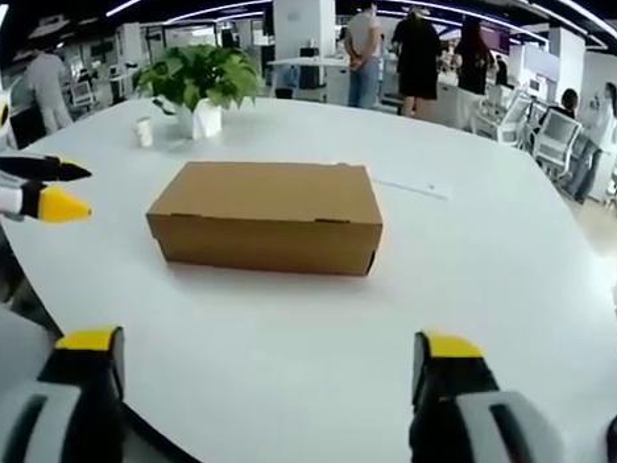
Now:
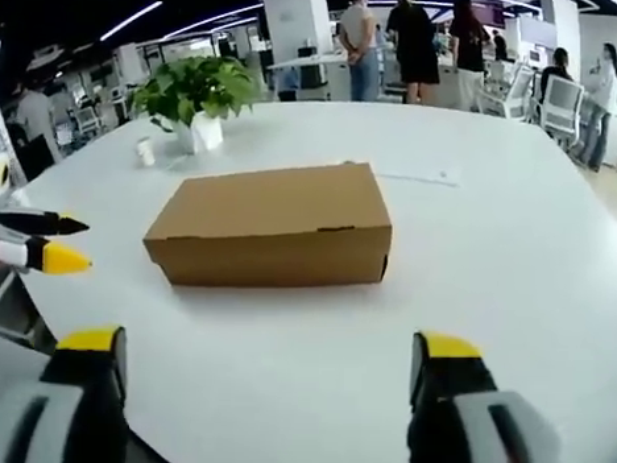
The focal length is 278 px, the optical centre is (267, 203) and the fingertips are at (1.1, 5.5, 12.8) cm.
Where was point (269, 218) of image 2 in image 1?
[270, 205]
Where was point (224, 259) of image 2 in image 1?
[224, 239]
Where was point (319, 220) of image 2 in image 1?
[317, 212]
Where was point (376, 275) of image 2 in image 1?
[363, 268]
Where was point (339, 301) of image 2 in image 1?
[328, 290]
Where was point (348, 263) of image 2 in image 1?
[339, 254]
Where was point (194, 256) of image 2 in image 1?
[194, 234]
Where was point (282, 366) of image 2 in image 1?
[273, 345]
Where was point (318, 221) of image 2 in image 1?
[315, 213]
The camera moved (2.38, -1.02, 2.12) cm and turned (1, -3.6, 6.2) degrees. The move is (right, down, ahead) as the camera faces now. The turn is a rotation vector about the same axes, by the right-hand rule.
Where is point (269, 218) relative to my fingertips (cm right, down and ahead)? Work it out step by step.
Same point in image 1: (270, 205)
Lens distortion: small
Without the rotation = (270, 205) rotated by (-1, 3.6, -6.2) degrees = (288, 209)
Shift in x = 288 − 269 = 19 px
Pixels from centre = 288 − 267 = 21 px
Depth = (focal length × move right − pixels from centre × move ahead) ÷ shift = (278 × 2.38 − 21 × 2.12) ÷ 19 = (661.64 − 44.52) ÷ 19 = 617.12 ÷ 19 = 32.5 cm
Right of the camera = (x − centre x) × depth ÷ focal length = (269 − 267) × 32.5 ÷ 278 = 0.2 cm
Down from the camera = (y − centre y) × depth ÷ focal length = (218 − 203) × 32.5 ÷ 278 = 1.8 cm
From the fingertips = (right, down, depth) − fingertips = (0.2, 1.8, 32.5) − (1.1, 5.5, 12.8) = (-0.9, -3.7, 19.7) cm
Between the fingers? no
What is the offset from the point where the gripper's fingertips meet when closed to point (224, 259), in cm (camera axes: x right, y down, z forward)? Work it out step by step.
Same point in image 1: (224, 239)
Lens distortion: small
Without the rotation = (224, 239) rotated by (-1, 3.6, -6.2) degrees = (246, 247)
Shift in x = 246 − 224 = 22 px
Pixels from centre = 246 − 267 = -21 px
Depth = (focal length × move right − pixels from centre × move ahead) ÷ shift = (278 × 2.38 − (-21) × 2.12) ÷ 22 = (661.64 − (-44.52)) ÷ 22 = 706.16 ÷ 22 = 32.1 cm
Right of the camera = (x − centre x) × depth ÷ focal length = (224 − 267) × 32.1 ÷ 278 = -5.0 cm
Down from the camera = (y − centre y) × depth ÷ focal length = (259 − 203) × 32.1 ÷ 278 = 6.5 cm
From the fingertips = (right, down, depth) − fingertips = (-5.0, 6.5, 32.1) − (1.1, 5.5, 12.8) = (-6.1, 1.0, 19.3) cm
Between the fingers? no
